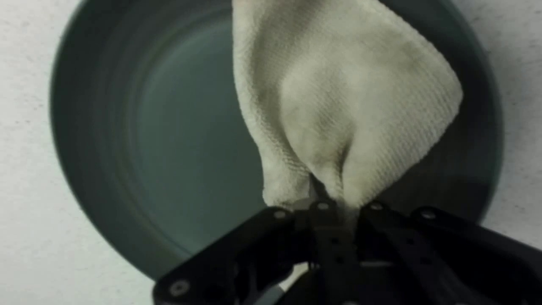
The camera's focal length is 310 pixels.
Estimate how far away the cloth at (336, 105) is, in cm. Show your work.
True span ≈ 10.1 cm
Endpoints: (239, 105), (460, 105)
Span in pixels = 460 − 239 = 221 px
Depth = focal length × true span ÷ span in pixels = 310 × 10.1 ÷ 221 = 14.2 cm
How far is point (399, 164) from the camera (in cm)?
13.6
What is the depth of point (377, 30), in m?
0.142
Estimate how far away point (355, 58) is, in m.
0.148
